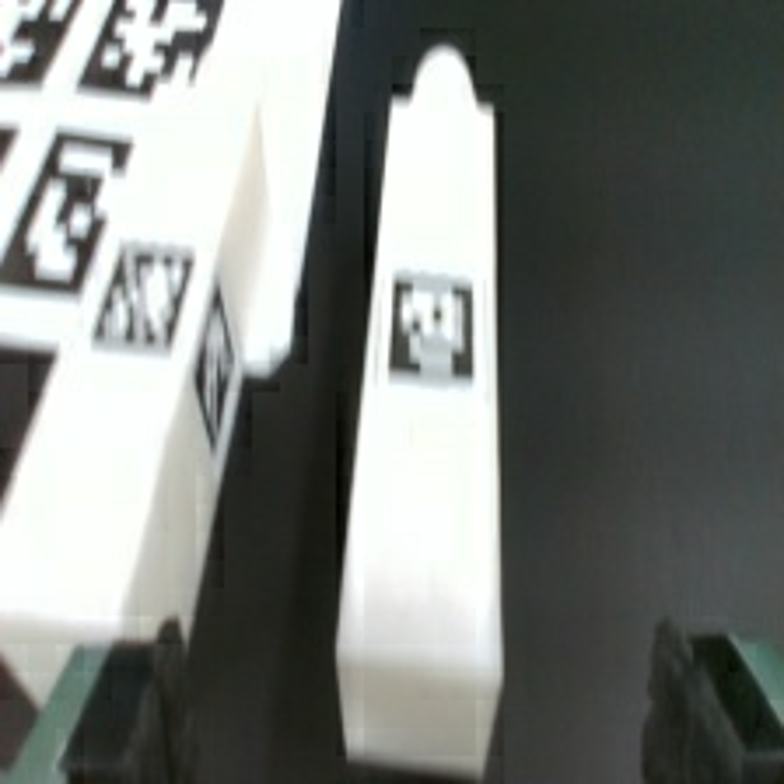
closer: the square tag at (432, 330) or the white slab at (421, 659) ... The white slab
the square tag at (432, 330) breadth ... 1.8 cm
